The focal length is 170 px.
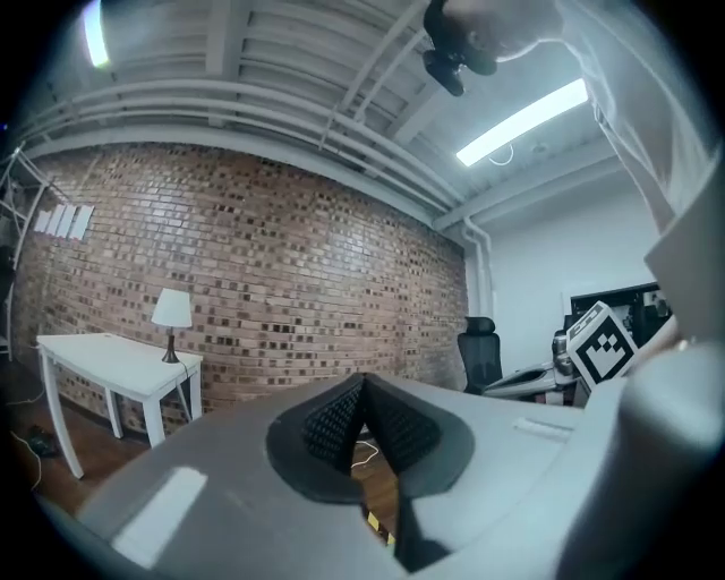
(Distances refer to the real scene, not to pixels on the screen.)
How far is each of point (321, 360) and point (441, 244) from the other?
6.798 feet

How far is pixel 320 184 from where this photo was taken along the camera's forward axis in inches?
54.68

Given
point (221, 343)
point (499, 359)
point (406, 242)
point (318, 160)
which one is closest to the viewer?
point (221, 343)

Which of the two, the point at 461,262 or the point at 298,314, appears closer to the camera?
the point at 298,314

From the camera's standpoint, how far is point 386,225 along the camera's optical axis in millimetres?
1717

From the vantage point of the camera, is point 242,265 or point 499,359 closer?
point 242,265

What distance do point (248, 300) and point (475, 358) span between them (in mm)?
1791

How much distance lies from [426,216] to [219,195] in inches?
88.72

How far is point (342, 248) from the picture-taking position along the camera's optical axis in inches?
55.66

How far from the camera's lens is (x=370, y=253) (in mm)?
1559

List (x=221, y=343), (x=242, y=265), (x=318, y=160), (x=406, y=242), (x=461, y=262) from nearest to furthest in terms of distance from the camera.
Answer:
(x=221, y=343) < (x=242, y=265) < (x=318, y=160) < (x=406, y=242) < (x=461, y=262)

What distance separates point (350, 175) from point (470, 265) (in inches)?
84.78

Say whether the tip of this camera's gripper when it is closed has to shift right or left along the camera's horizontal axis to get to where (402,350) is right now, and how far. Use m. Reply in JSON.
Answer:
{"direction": "right", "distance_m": 0.386}

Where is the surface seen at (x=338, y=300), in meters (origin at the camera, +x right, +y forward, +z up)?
(-0.188, 1.327, -0.085)

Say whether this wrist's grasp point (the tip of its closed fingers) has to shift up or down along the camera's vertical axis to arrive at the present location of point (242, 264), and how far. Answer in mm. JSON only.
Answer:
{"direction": "up", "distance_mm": 225}

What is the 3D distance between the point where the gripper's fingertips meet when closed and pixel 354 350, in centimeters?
130.0

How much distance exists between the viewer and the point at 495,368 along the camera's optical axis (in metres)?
1.217

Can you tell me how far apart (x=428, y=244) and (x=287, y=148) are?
1873mm

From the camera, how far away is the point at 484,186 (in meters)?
1.872

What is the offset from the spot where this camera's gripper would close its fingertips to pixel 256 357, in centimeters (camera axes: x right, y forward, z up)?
(-69.7, 86.2, -38.8)

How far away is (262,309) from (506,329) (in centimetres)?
261.7

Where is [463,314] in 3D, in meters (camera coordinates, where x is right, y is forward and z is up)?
(1.473, 2.255, -0.355)

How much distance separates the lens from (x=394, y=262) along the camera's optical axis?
1.692 meters

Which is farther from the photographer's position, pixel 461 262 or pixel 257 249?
pixel 461 262

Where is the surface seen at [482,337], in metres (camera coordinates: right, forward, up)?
(1.084, 1.336, -0.427)

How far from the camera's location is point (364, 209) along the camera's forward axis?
159.6cm

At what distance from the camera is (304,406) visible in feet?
0.215
